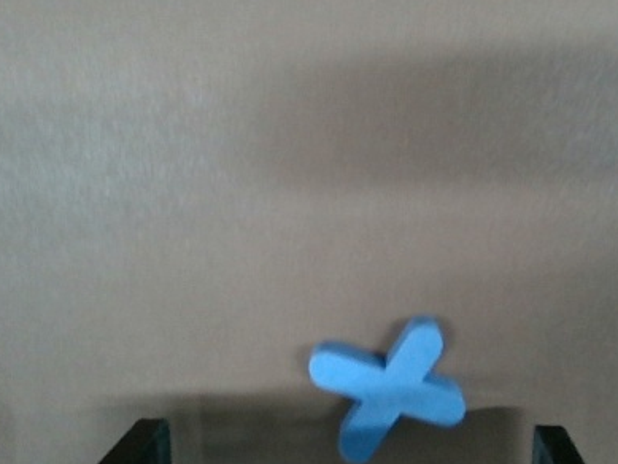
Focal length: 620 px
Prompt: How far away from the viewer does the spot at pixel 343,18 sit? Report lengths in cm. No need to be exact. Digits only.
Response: 14

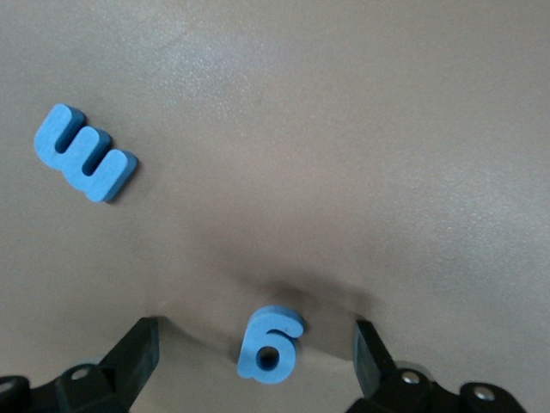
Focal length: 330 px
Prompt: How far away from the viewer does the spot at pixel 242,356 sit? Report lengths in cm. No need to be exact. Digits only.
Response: 14

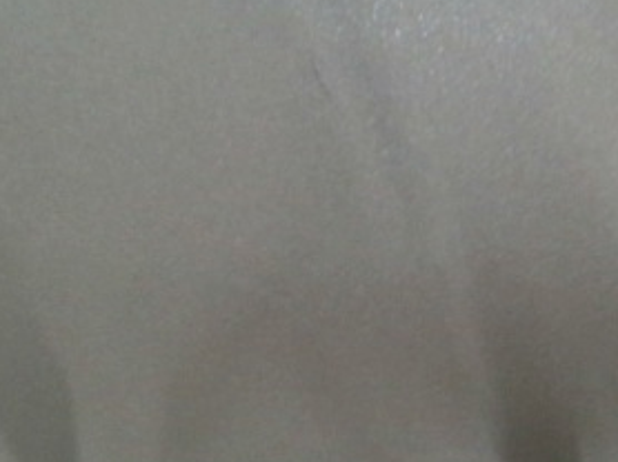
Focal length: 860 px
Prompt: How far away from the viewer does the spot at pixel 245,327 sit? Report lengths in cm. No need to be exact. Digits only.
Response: 16

